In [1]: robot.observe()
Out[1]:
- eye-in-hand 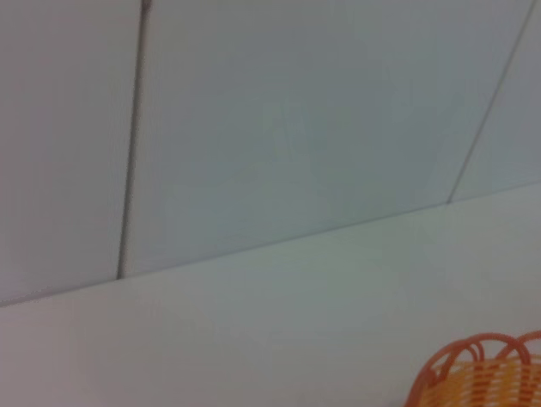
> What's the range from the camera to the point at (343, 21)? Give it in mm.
About 357 mm.
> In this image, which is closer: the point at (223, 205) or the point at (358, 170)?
Looks like the point at (223, 205).
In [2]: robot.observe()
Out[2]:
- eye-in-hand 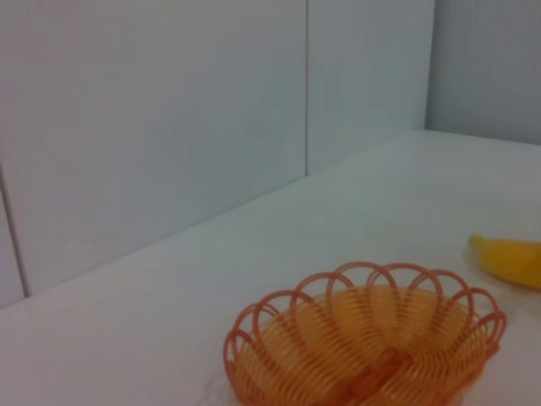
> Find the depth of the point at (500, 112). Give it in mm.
Looks like 850 mm.
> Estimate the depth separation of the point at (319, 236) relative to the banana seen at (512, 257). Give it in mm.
The gap is 105 mm.
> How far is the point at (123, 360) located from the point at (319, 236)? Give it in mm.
About 237 mm.
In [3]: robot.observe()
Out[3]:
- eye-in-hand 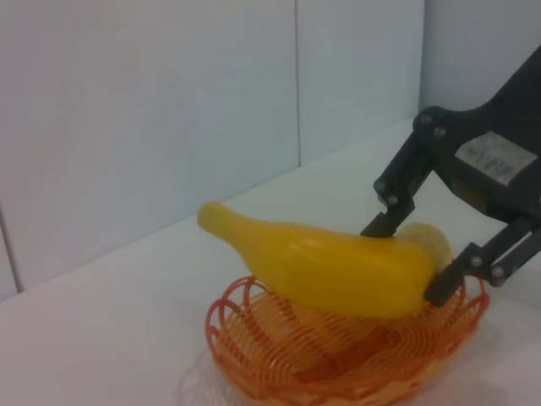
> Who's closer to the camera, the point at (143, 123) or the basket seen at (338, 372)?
The basket seen at (338, 372) is nearer.
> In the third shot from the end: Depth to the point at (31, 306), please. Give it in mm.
325 mm from the camera.
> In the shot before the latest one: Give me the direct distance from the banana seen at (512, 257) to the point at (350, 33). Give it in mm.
Just about 394 mm.
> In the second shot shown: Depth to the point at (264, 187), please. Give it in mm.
That's 625 mm.
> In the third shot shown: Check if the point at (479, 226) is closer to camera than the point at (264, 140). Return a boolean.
True
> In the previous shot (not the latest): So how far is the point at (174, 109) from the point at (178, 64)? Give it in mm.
Roughly 41 mm.
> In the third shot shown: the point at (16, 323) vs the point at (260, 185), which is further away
the point at (260, 185)
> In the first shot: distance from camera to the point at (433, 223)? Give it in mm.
Around 543 mm.
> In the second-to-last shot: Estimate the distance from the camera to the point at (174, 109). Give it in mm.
487 mm from the camera.
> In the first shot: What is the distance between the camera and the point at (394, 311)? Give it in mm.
The depth is 398 mm.
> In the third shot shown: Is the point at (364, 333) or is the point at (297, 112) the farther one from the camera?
The point at (297, 112).
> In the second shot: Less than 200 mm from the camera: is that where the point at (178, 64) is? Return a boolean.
False
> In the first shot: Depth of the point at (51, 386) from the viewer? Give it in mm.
Approximately 279 mm.
